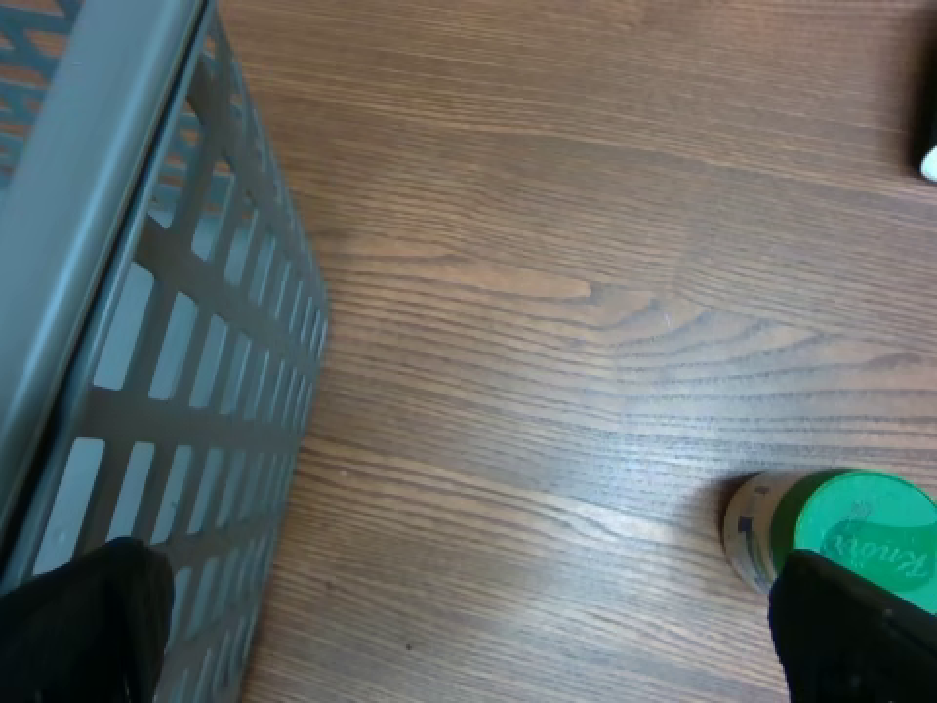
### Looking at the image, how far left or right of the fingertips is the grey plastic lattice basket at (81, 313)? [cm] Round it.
Left: 5 cm.

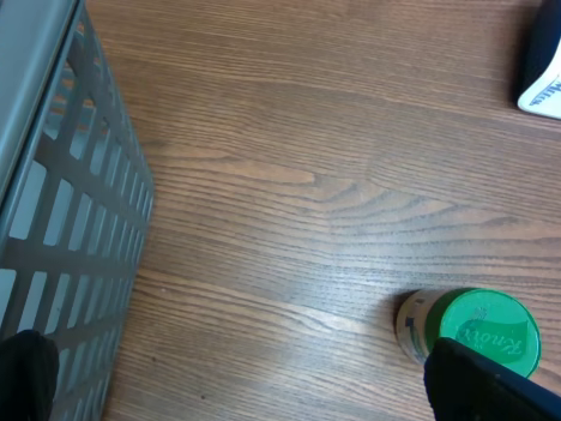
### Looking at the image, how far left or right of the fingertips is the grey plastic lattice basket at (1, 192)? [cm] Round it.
Left: 5 cm.

